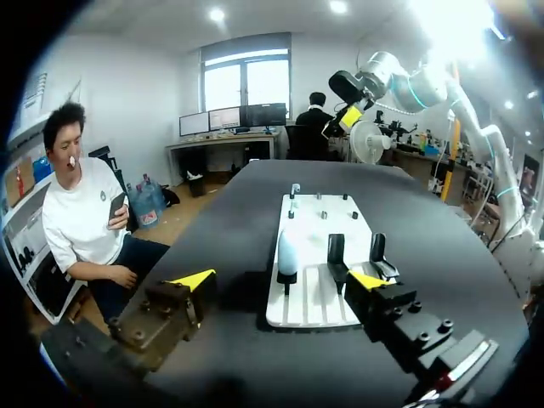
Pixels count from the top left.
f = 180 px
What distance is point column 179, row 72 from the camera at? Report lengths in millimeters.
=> Roughly 2074mm.
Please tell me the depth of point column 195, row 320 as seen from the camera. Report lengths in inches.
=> Roughly 3.0in.
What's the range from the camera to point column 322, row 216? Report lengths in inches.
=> Roughly 12.5in.
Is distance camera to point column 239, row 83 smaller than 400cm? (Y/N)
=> Y.
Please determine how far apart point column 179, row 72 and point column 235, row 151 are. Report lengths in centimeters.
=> Roughly 189.1cm.
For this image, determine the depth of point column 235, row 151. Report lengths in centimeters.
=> Roughly 283.4cm.
